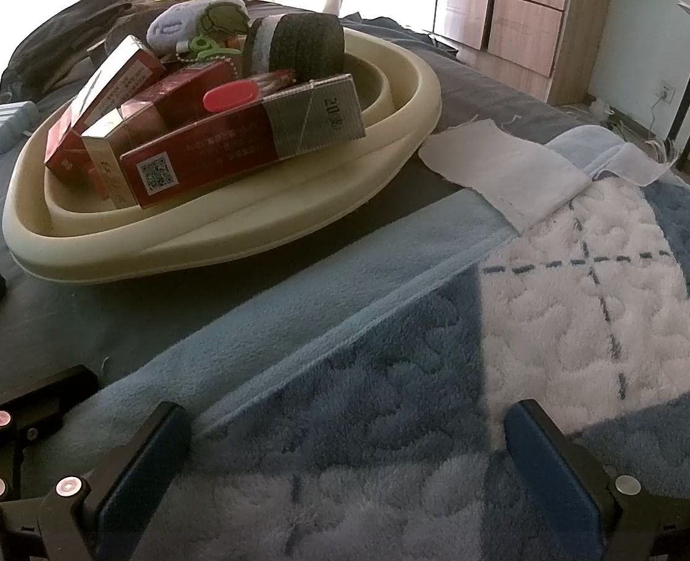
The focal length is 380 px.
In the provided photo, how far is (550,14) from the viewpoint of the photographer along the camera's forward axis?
1090 mm

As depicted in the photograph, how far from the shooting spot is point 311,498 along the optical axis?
0.097m

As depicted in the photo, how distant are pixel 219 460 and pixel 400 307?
81 millimetres

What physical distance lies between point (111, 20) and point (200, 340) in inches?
20.67

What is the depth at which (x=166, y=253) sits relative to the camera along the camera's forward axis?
12.7cm

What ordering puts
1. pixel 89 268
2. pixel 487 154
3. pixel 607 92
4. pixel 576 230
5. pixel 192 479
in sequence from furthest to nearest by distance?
1. pixel 607 92
2. pixel 487 154
3. pixel 576 230
4. pixel 89 268
5. pixel 192 479

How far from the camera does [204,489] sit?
0.324 ft

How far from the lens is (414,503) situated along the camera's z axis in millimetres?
95

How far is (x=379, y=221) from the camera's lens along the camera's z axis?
164 mm

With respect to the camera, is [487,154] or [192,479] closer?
[192,479]

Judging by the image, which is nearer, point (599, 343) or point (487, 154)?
point (599, 343)

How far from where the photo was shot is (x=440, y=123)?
0.693 feet

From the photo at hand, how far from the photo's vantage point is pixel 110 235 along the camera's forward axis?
12.6cm

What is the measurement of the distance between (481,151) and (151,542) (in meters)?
0.227

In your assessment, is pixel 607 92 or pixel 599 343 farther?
pixel 607 92

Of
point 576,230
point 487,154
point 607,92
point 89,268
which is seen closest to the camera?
point 89,268

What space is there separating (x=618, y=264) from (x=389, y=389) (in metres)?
0.117

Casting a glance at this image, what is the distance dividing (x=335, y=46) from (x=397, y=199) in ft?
0.365

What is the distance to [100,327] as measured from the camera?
5.69 inches

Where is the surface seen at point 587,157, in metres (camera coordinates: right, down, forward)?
(0.144, -0.075, 0.188)

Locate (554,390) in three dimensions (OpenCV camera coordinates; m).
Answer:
(0.070, 0.036, 0.111)

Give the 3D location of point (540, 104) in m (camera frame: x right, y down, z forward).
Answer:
(0.145, -0.134, 0.240)

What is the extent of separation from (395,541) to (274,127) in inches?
5.38
